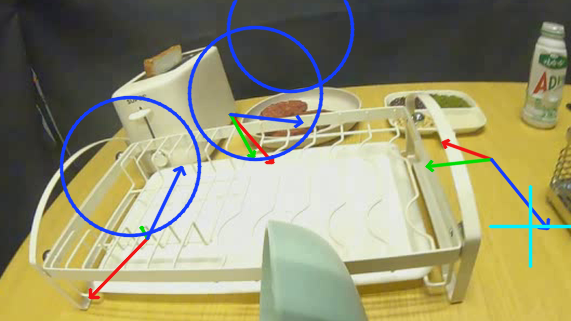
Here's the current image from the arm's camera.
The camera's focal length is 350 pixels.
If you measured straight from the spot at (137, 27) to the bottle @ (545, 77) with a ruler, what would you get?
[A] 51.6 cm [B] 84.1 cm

[B] 84.1 cm

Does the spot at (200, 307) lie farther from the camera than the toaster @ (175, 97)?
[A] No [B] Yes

[A] No

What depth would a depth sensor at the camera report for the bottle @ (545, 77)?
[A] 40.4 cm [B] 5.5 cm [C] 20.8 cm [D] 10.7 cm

[A] 40.4 cm

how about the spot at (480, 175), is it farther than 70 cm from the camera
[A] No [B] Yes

[A] No

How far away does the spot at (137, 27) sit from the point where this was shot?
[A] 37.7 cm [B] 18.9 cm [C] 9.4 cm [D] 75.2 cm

[D] 75.2 cm

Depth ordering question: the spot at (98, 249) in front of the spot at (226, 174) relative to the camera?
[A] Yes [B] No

[A] Yes

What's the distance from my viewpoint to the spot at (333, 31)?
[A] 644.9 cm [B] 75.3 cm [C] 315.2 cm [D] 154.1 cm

[B] 75.3 cm

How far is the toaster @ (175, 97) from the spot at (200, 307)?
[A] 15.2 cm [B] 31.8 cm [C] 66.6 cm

[B] 31.8 cm

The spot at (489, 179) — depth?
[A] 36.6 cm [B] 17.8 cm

[A] 36.6 cm

